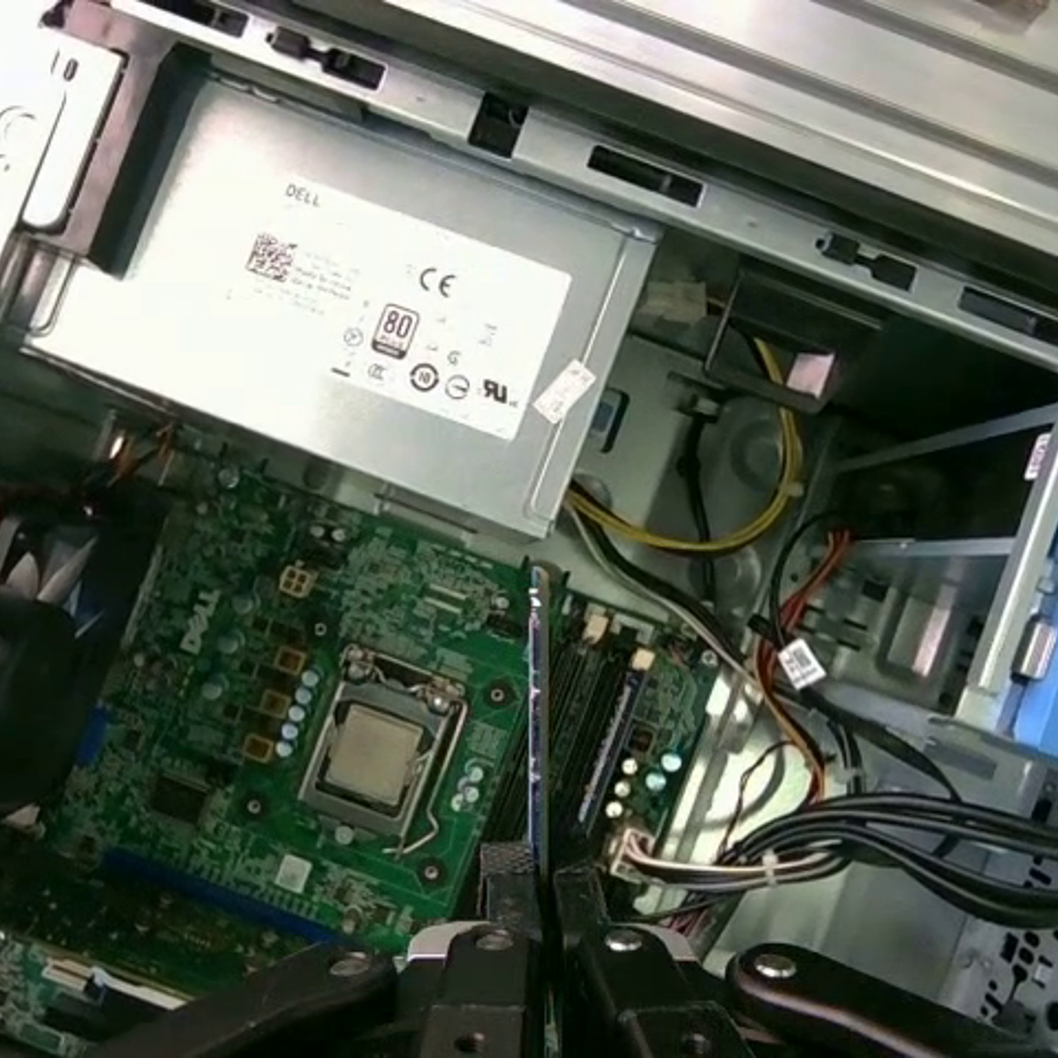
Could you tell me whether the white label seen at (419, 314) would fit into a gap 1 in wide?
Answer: nope
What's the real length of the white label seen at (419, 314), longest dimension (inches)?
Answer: 2.9 in
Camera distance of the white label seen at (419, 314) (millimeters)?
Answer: 209 mm
